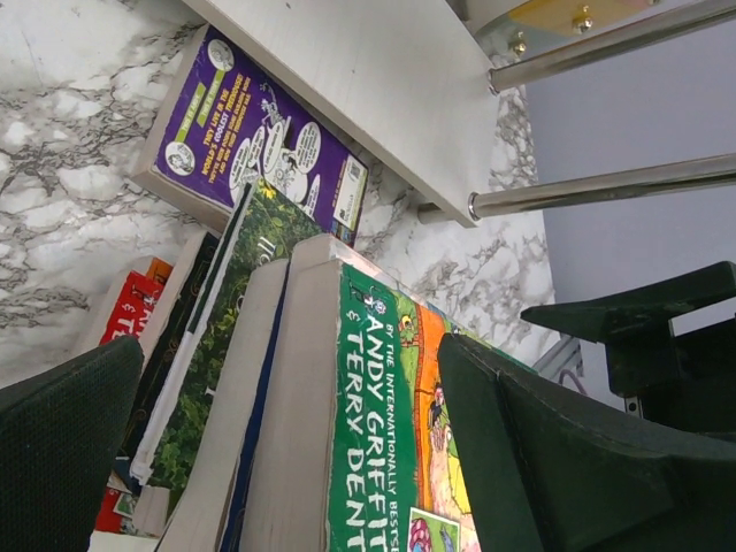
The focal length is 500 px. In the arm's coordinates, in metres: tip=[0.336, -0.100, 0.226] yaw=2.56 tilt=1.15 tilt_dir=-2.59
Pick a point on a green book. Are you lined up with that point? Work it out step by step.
Green book: at (269, 224)
Going straight down, the gripper lands at: (56, 337)
Offset right in the picture ≈ 0.059 m
Offset up in the picture ≈ 0.058 m
Picture right, in the arm's axes = (cos(yaw), sin(yaw)) = (cos(2.56), sin(2.56)) = (-0.836, 0.549)
Picture up, in the arm's axes = (-sin(yaw), cos(yaw)) = (-0.549, -0.836)
Move = offset right × picture right + offset up × picture up = 0.059 × (-0.836, 0.549) + 0.058 × (-0.549, -0.836) = (-0.081, -0.016) m
New position = tip + move = (0.336, -0.100) + (-0.081, -0.016) = (0.255, -0.116) m
Distance to move = √((-0.081)² + (-0.016)²) = 0.083 m
Lined up (within 0.02 m)? 0.083 ≥ 0.02, so no
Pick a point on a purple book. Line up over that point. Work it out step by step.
Purple book: at (235, 135)
Going straight down, the gripper lands at: (56, 337)
Offset right in the picture ≈ 0.108 m
Offset up in the picture ≈ 0.147 m
Picture right, in the arm's axes = (cos(yaw), sin(yaw)) = (cos(2.56), sin(2.56)) = (-0.836, 0.549)
Picture up, in the arm's axes = (-sin(yaw), cos(yaw)) = (-0.549, -0.836)
Move = offset right × picture right + offset up × picture up = 0.108 × (-0.836, 0.549) + 0.147 × (-0.549, -0.836) = (-0.171, -0.064) m
New position = tip + move = (0.336, -0.100) + (-0.171, -0.064) = (0.165, -0.164) m
Distance to move = √((-0.171)² + (-0.064)²) = 0.183 m
Lined up before the move (within 0.02 m)? 0.183 ≥ 0.02, so no
